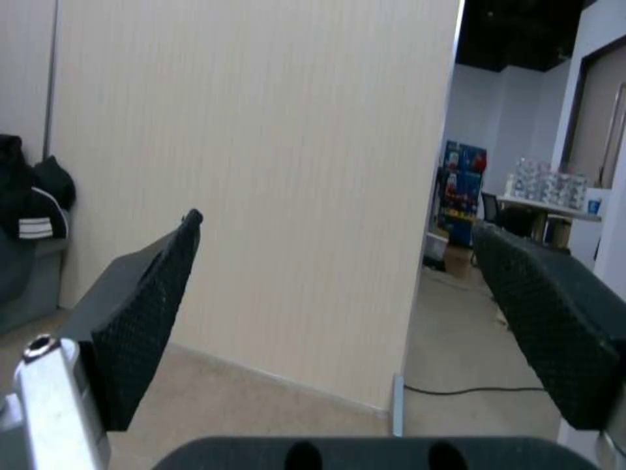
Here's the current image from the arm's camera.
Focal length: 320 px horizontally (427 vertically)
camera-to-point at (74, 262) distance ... 112.2 cm
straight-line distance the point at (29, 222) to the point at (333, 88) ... 95.5 cm
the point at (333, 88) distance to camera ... 97.6 cm
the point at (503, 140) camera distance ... 549.4 cm
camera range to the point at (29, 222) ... 93.3 cm
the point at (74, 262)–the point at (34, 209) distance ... 20.3 cm
